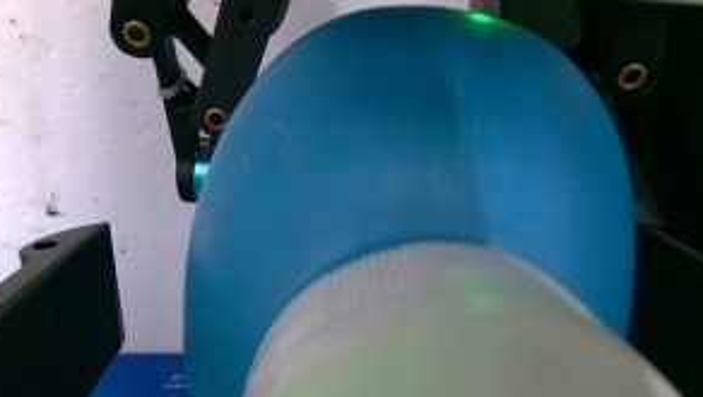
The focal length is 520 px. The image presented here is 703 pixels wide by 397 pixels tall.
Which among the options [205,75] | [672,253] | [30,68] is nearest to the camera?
[672,253]

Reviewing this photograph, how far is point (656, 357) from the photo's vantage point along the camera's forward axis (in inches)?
3.48

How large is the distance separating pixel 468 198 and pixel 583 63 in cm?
6.5

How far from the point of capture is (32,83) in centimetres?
25.9

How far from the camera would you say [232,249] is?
0.222ft

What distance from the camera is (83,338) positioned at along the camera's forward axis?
0.081 meters

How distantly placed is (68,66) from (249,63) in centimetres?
20.2

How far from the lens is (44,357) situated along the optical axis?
0.070 meters

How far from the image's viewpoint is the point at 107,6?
25.8 cm

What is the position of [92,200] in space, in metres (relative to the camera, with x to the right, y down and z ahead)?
(-0.140, 0.001, 0.273)

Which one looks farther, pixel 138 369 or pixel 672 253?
pixel 138 369

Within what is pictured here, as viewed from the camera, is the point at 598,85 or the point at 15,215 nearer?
the point at 598,85

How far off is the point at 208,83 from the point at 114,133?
188 millimetres

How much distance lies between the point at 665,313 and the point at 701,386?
0.038ft

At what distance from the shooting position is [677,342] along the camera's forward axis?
3.30 inches

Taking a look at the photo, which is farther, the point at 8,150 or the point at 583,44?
the point at 8,150

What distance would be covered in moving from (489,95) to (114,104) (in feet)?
0.808

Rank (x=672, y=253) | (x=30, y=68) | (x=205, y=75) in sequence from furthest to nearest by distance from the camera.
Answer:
1. (x=30, y=68)
2. (x=205, y=75)
3. (x=672, y=253)

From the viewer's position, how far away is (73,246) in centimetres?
8.0

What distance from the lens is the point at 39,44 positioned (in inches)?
10.12

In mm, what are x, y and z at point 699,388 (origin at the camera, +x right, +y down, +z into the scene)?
(52, 29, 80)

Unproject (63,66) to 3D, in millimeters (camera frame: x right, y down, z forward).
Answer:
(-147, -68, 260)

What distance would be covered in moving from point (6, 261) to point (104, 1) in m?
0.150
